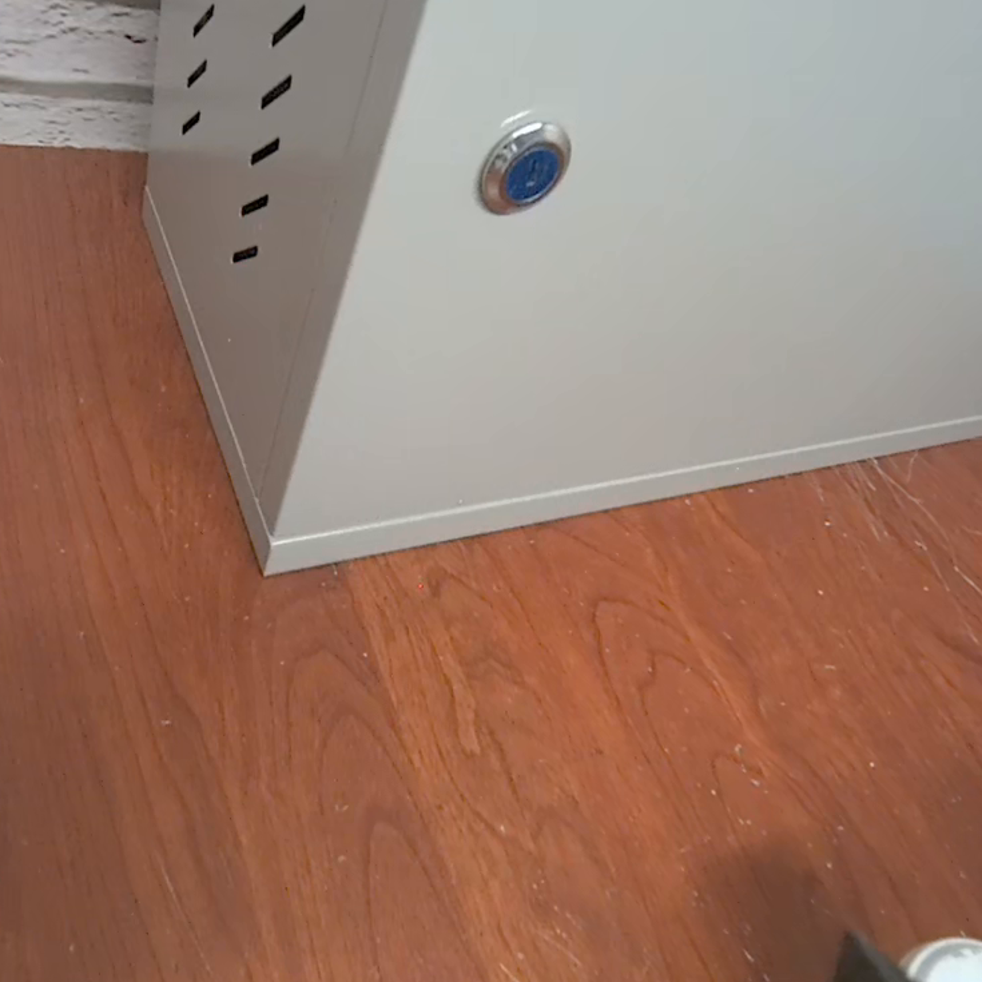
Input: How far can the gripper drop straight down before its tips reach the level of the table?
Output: 19.4 centimetres.
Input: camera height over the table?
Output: 29.5 centimetres.
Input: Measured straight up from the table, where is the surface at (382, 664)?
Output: 0.0 centimetres.
